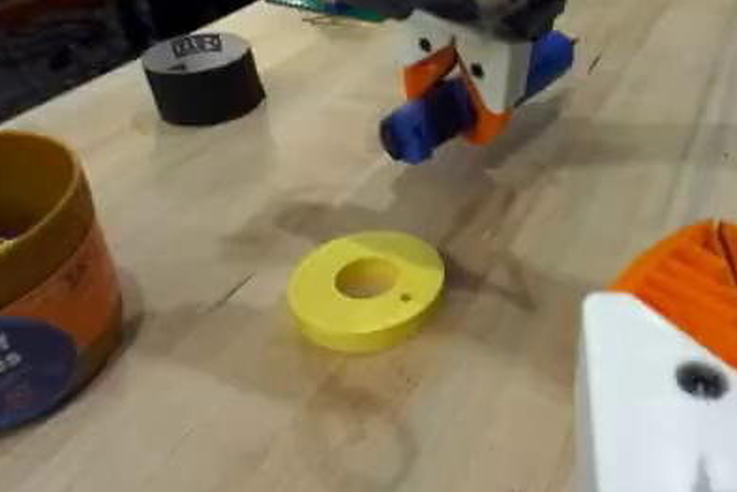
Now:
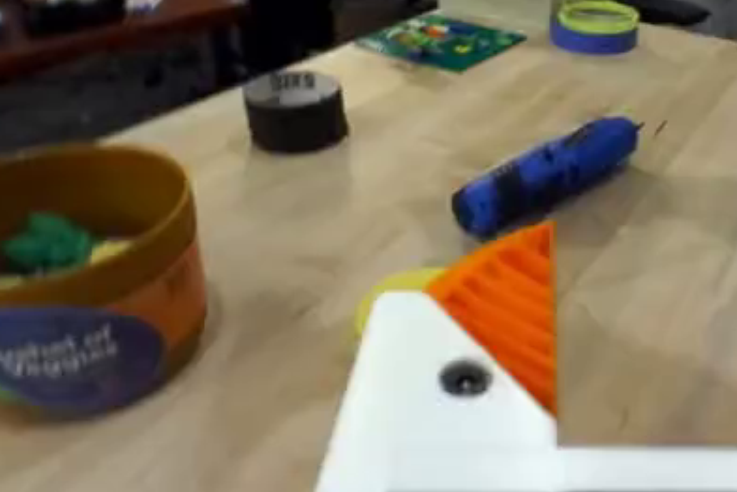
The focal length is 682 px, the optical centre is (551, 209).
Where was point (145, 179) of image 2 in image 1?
[31, 165]
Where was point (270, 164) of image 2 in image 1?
[182, 138]
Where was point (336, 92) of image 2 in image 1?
[246, 53]
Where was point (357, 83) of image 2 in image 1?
[270, 42]
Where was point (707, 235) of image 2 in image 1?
[651, 169]
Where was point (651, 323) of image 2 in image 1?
[600, 265]
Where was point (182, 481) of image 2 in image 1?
[113, 487]
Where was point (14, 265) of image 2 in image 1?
out of view
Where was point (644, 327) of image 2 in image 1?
[593, 270]
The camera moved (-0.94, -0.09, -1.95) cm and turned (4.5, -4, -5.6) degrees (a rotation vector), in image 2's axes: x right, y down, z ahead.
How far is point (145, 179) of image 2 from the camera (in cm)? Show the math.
In image 1: (31, 165)
Lens distortion: small
Corrected for the turn = (31, 165) rotated by (-4.5, 4, 5.6) degrees = (108, 174)
Shift in x = 108 − 145 = -37 px
Pixels from centre = 108 − 551 = -443 px
Depth = (focal length × move right − pixels from centre × move ahead) / shift = (682 × (-0.94) − (-443) × (-1.95)) / (-37) = (-641.08 − 863.85) / (-37) = -1504.93 / (-37) = 40.7 cm
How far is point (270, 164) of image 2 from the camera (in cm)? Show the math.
In image 1: (182, 138)
Lens distortion: small
Corrected for the turn = (182, 138) rotated by (-4.5, 4, 5.6) degrees = (249, 161)
Shift in x = 249 − 270 = -21 px
Pixels from centre = 249 − 551 = -302 px
Depth = (focal length × move right − pixels from centre × move ahead) / shift = (682 × (-0.94) − (-302) × (-1.95)) / (-21) = (-641.08 − 588.9) / (-21) = -1229.98 / (-21) = 58.6 cm
